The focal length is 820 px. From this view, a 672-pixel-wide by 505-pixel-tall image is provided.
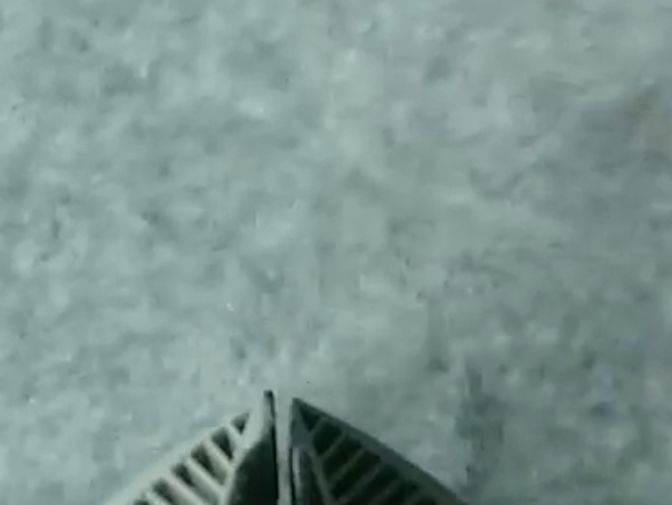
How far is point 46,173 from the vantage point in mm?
150

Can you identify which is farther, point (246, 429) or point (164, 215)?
point (164, 215)

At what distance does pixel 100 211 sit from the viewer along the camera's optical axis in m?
0.15

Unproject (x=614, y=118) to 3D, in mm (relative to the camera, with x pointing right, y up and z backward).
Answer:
(54, 26, -163)

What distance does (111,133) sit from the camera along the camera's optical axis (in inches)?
6.04

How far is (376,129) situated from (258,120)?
0.02 metres

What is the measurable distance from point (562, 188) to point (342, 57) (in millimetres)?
49

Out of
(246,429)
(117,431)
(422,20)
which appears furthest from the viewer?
(422,20)

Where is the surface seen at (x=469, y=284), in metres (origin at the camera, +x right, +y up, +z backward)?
(0.025, -0.006, -0.151)

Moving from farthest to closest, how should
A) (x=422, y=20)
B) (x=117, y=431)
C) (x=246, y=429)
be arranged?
(x=422, y=20)
(x=117, y=431)
(x=246, y=429)

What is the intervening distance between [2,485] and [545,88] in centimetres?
12.3

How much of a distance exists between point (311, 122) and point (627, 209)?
6.2 cm

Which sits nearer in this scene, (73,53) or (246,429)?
(246,429)

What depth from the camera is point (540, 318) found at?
0.494 feet

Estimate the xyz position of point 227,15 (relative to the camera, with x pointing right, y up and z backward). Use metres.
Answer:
(-0.021, 0.045, -0.162)

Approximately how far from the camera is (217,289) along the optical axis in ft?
0.48

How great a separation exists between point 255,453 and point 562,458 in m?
0.06

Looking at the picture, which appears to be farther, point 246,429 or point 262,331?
point 262,331

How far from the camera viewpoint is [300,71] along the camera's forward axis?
0.525 feet

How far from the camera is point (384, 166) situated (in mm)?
156

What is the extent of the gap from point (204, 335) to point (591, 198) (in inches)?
3.02

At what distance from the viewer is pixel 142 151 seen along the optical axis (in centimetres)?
15.3

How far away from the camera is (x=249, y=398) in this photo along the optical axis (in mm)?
143
